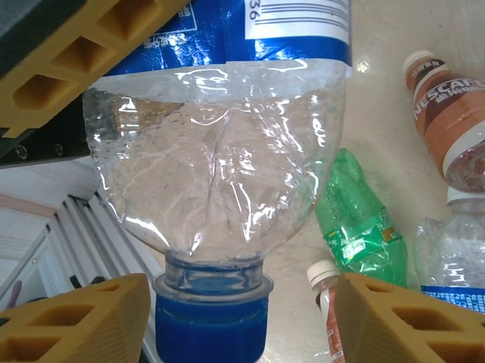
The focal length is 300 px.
Input: which object is farther from the fingertips, the white cap @ (x=326, y=268) or the blue label @ (x=213, y=32)? just the name please.
Output: white cap
Input: As the image shows it, is the bottle @ (x=364, y=240) left or right of the blue label @ (x=213, y=32)?
Output: right
Input: Where is the blue label @ (x=213, y=32) vertically in the frame compared to the bottle @ (x=364, y=240), up or down?
Output: up
Input: Is 9 in forward too short, in the sense that the gripper's fingertips would stop short of the bottle @ (x=364, y=240)? (yes/no)
Output: no
